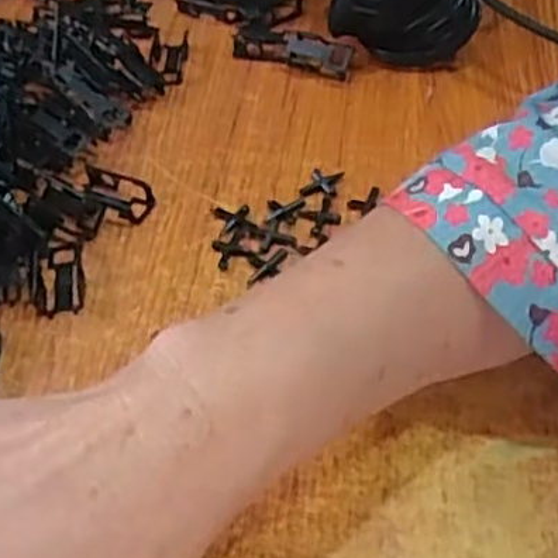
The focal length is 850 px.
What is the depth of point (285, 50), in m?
0.472
